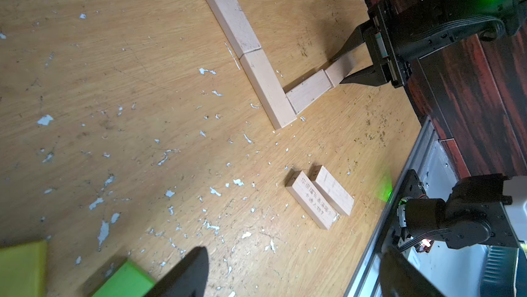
how long the pale block near (301, 188) is? Answer: 79 mm.
Work out how far the green block near (129, 284) is from the camera's viewpoint. Answer: 138 mm.
I'm curious how wide the pale block near (301, 188) is. Answer: 28 mm.
Give the 3D distance separating the green block near (129, 284) and the pale block near (301, 188). Answer: 166 mm.
